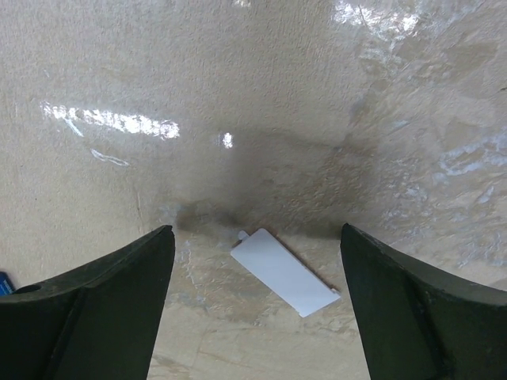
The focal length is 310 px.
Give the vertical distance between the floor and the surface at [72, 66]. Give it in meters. Its height is 0.000 meters.
